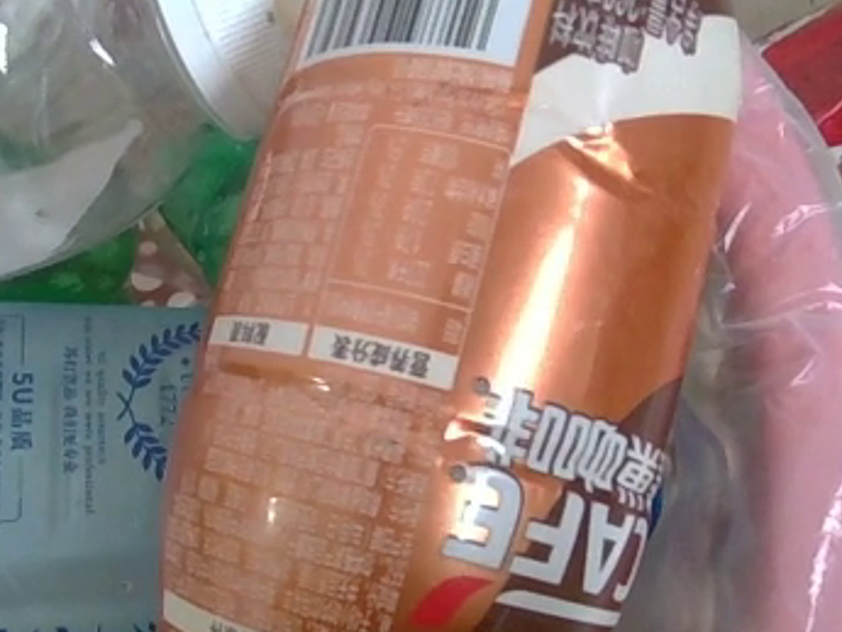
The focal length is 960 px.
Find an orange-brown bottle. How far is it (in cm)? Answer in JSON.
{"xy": [416, 469], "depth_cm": 9.0}
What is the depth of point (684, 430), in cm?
13.1
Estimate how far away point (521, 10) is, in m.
0.095
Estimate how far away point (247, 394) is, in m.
0.098
